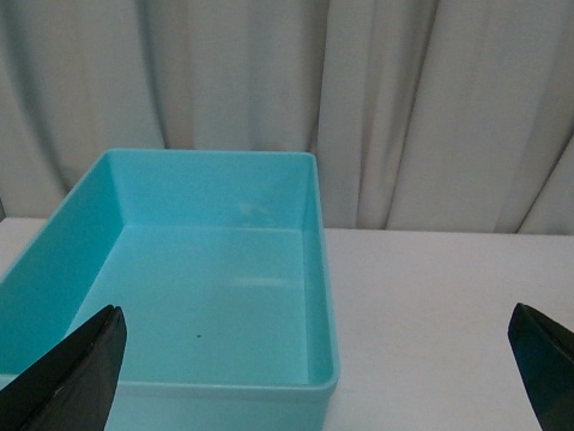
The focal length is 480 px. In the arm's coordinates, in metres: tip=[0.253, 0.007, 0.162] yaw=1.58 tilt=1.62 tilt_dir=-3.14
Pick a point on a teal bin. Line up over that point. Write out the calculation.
Teal bin: pixel (149, 430)
Going straight down, the gripper lands: below the image
Offset right in the image ≈ -0.076 m
Offset up in the image ≈ 0.117 m
Image right, in the arm's axes = (cos(yaw), sin(yaw)) = (cos(1.58), sin(1.58)) = (-0.009, 1.000)
Image up, in the arm's axes = (-sin(yaw), cos(yaw)) = (-1.000, -0.009)
Move = offset right × image right + offset up × image up = -0.076 × (-0.009, 1.000) + 0.117 × (-1.000, -0.009) = (-0.116, -0.077) m
Goal = tip + move = (0.253, 0.007) + (-0.116, -0.077) = (0.137, -0.070) m
Length of the move = √((-0.116)² + (-0.077)²) = 0.139 m
Already lined up (within 0.02 m)? 0.139 ≥ 0.02, so no
